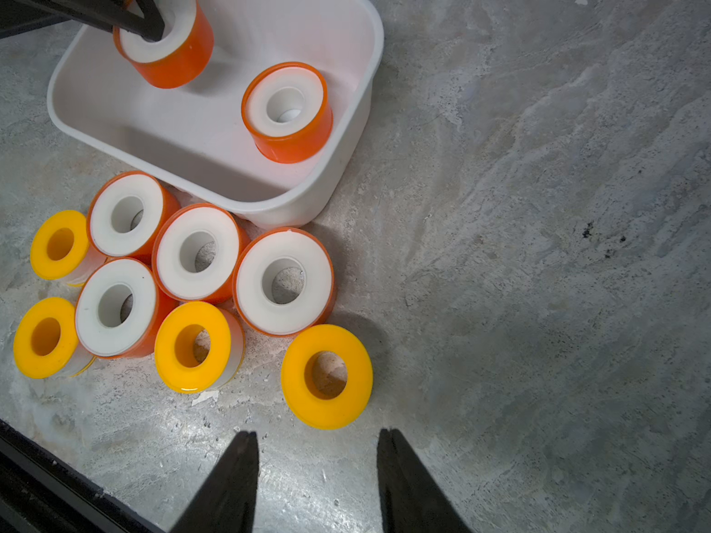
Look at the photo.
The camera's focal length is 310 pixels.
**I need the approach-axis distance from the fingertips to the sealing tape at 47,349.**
128 millimetres

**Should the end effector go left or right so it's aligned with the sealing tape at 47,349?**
Left

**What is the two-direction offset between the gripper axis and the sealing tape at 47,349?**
210 millimetres to the left, 73 millimetres down

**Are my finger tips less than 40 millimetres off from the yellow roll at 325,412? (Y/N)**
N

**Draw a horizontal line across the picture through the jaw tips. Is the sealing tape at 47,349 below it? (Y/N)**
N

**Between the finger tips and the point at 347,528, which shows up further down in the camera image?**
The point at 347,528

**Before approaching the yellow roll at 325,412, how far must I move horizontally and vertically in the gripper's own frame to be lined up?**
8 millimetres to the right, 64 millimetres down

